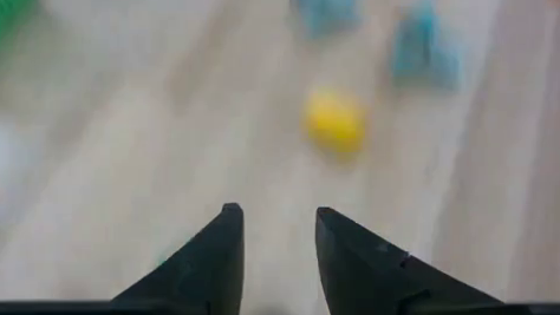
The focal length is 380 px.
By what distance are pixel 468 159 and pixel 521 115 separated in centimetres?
6.3

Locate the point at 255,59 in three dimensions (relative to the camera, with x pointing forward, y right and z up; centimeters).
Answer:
(30.7, -2.0, 7.9)

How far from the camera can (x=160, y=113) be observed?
0.280 m

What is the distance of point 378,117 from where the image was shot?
0.296 meters

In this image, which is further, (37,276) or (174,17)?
(174,17)

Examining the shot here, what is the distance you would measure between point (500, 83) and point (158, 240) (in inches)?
11.32

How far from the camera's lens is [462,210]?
27.3cm

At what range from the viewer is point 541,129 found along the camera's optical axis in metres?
0.304

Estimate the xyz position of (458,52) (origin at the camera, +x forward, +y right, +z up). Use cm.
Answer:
(32.8, 14.6, 8.7)

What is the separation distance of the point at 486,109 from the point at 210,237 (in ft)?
0.946

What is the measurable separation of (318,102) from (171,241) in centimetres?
14.8

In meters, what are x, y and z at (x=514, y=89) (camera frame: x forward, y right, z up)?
(0.318, 0.184, 0.054)

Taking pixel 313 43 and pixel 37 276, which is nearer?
pixel 37 276

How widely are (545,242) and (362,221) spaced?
12.2 centimetres

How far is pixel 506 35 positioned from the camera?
1.118ft

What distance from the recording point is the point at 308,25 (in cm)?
32.5

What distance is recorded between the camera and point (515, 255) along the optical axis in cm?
26.4

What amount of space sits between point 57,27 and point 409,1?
0.997 feet

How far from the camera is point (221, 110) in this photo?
28.6 cm

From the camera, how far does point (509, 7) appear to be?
355 millimetres
